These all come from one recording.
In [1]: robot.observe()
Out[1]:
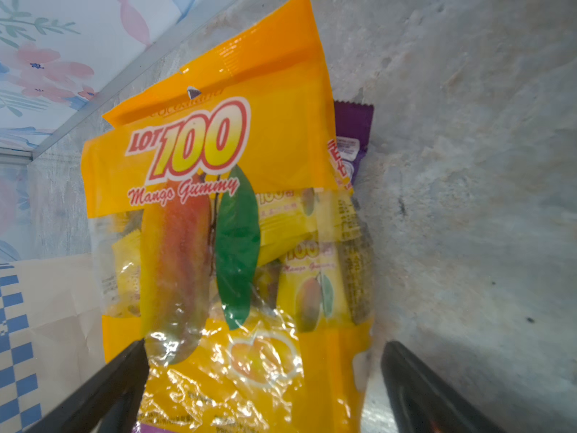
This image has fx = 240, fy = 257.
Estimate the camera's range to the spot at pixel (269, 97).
95 mm.
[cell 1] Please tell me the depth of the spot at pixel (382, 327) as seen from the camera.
142 mm.
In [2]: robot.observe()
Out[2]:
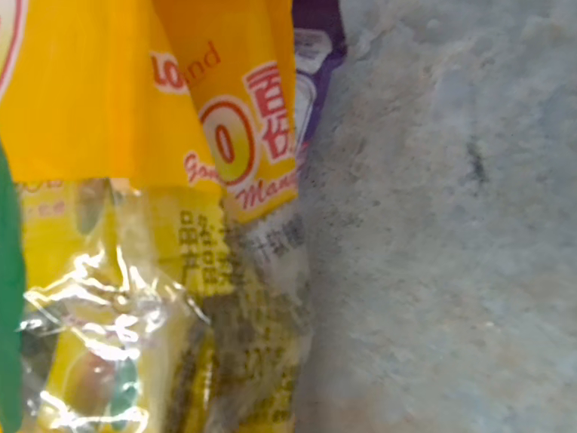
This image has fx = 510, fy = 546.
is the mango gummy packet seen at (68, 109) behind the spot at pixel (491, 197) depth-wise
Nope.
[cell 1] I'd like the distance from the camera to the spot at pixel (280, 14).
98 mm.
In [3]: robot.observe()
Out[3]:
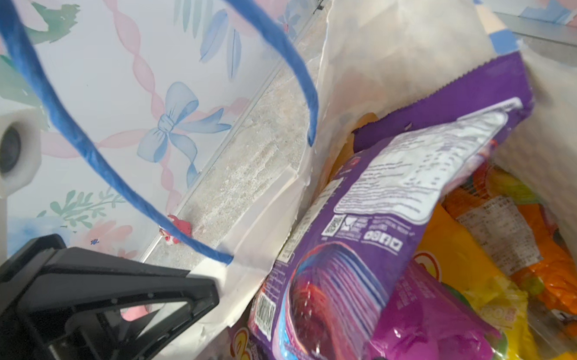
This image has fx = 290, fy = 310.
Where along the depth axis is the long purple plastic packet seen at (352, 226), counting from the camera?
126 mm.
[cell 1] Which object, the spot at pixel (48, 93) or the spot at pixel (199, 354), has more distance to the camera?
The spot at pixel (48, 93).
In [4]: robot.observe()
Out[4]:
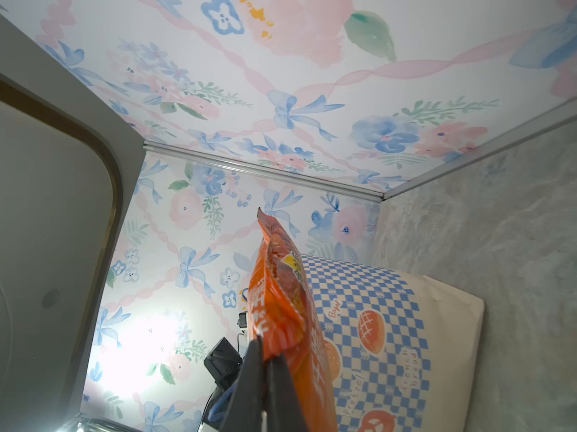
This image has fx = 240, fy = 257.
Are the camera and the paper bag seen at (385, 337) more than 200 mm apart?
Yep.
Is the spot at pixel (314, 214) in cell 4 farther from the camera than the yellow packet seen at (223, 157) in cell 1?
Yep.
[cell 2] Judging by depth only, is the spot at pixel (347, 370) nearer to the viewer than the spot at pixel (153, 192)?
Nope.
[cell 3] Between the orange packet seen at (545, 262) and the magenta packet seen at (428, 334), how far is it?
122 mm.
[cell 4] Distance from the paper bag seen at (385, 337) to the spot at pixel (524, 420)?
153 mm.
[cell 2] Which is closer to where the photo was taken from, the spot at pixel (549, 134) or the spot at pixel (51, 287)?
The spot at pixel (51, 287).
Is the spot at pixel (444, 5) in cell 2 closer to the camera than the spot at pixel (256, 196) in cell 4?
Yep.
